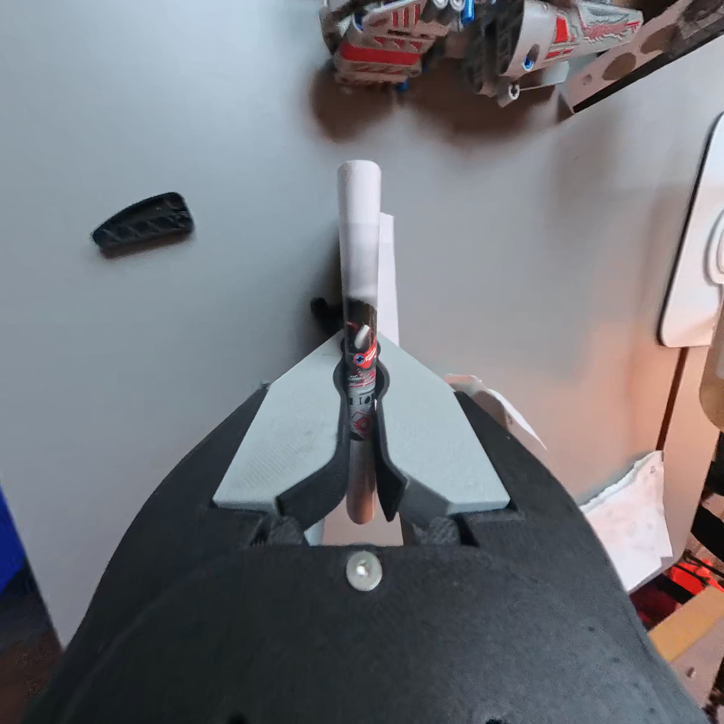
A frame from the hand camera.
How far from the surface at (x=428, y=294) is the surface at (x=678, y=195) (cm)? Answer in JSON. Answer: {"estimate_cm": 29}
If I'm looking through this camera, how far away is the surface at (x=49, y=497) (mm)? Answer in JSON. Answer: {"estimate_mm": 145}
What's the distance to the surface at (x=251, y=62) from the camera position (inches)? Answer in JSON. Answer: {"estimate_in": 5}
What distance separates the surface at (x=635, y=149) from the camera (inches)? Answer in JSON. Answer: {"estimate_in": 10}
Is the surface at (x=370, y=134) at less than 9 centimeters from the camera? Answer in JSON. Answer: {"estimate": false}
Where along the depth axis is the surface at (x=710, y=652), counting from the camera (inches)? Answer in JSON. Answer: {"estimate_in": 17}
